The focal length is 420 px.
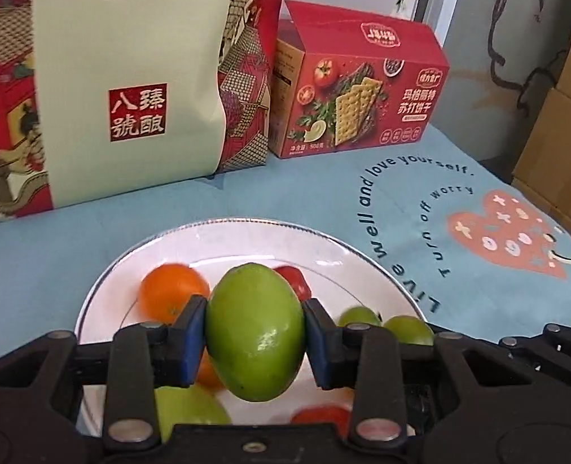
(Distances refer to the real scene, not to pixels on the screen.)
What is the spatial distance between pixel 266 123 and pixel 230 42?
8.3cm

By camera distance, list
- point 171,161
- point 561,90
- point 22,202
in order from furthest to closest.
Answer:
point 561,90
point 171,161
point 22,202

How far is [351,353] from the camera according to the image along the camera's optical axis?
104mm

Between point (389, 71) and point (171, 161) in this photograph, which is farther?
point (389, 71)

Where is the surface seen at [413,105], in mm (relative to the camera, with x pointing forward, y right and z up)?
(464, 153, 146)

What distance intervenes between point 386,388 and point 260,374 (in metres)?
0.056

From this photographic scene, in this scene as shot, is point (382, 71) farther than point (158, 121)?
Yes

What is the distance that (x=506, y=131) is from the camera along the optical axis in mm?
1037

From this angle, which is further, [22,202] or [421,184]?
[421,184]

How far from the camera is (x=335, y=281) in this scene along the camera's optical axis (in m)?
0.287

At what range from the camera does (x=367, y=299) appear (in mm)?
276

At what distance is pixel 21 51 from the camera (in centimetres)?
19.8

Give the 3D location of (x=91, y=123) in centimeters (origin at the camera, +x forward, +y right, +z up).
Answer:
(25.1, -12.9, 7.1)

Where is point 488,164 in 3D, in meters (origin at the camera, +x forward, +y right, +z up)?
(1.076, 0.574, 0.181)

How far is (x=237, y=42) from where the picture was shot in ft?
1.017

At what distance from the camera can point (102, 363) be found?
8.9 centimetres

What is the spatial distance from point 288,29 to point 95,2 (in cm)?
18.7

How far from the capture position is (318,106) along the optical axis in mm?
385

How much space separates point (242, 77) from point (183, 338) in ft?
0.872

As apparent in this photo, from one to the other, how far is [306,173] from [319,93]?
0.077 meters

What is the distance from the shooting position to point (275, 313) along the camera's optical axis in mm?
130

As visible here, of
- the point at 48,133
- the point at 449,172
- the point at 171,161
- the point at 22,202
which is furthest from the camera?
the point at 449,172

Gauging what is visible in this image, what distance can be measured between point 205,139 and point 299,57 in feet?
0.369
